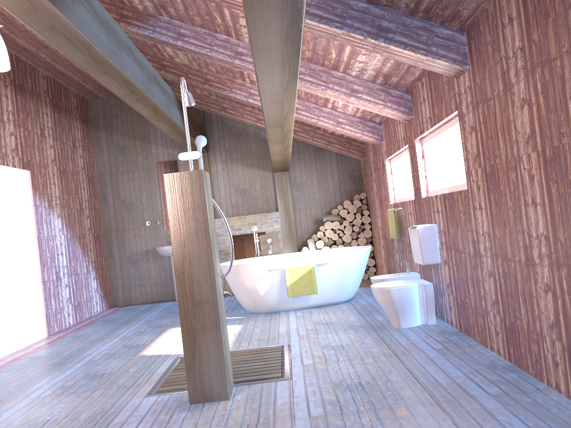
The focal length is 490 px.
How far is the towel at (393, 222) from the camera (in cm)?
600.7
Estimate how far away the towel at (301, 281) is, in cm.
587.1
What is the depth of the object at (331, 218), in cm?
825.2
